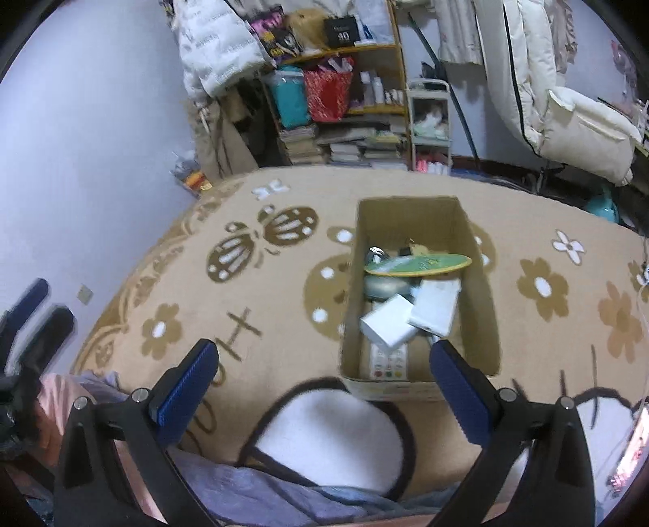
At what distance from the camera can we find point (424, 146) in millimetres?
1123

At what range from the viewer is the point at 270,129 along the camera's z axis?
4.182 feet

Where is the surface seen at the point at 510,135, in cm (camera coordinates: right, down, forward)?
(105.9, -75.8, 95.9)

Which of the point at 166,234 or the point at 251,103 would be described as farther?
the point at 251,103

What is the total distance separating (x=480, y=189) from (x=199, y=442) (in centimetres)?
72.7

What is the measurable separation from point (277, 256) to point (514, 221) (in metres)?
0.48

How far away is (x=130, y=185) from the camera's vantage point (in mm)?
1015

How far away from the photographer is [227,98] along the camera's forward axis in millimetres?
1036

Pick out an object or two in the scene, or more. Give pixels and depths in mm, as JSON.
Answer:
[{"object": "rug", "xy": [283, 324], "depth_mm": 368}]

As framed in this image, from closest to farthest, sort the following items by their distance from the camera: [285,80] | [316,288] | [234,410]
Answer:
[234,410] < [316,288] < [285,80]

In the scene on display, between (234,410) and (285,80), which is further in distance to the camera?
(285,80)

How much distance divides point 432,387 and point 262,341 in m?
0.25

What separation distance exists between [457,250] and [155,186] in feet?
4.91

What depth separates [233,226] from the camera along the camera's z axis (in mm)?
552

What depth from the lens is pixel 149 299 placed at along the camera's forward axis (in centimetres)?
46.4

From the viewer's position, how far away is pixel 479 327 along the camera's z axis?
22.7cm

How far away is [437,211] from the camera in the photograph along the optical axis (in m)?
0.33

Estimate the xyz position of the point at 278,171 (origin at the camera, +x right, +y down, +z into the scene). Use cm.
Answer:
(-13.2, -29.5, 70.4)
